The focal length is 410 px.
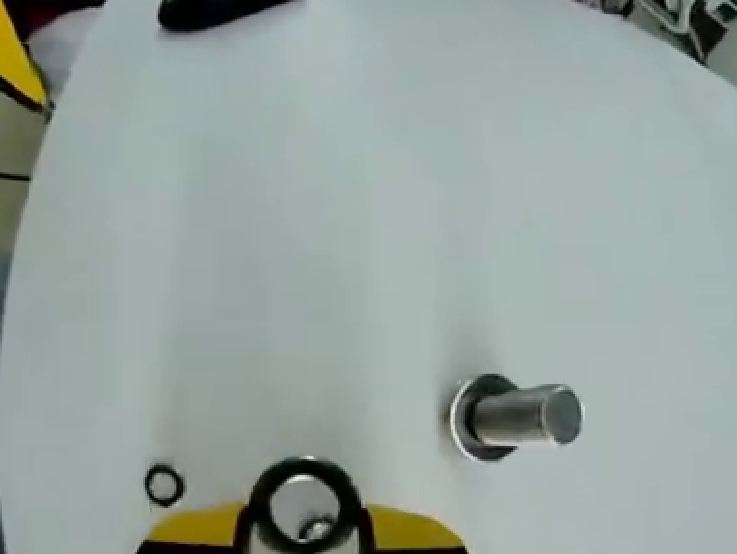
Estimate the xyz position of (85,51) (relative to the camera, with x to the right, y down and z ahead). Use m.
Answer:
(-0.196, -0.181, 0.219)

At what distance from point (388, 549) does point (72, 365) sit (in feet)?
0.520

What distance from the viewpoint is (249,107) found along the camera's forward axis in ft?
0.678

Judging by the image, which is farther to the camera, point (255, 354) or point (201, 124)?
point (201, 124)

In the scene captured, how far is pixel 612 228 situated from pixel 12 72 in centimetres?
27.9

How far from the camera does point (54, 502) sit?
0.405 feet

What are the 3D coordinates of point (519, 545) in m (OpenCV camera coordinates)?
(0.075, 0.115, 0.148)

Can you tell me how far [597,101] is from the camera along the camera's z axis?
25.5 centimetres

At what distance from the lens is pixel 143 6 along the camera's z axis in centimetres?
24.1

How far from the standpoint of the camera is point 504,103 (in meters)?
0.233

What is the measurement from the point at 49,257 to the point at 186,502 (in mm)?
141

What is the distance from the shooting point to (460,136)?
0.217 m

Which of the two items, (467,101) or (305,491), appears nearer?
(305,491)

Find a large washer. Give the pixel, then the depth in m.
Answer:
[305,506], 0.143 m

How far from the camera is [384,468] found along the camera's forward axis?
0.153 m

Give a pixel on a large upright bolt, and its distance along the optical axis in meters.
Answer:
(518,415), 0.116 meters

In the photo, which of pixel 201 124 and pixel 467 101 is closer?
pixel 201 124

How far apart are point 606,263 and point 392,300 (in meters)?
0.129

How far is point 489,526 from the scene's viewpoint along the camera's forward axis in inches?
5.89
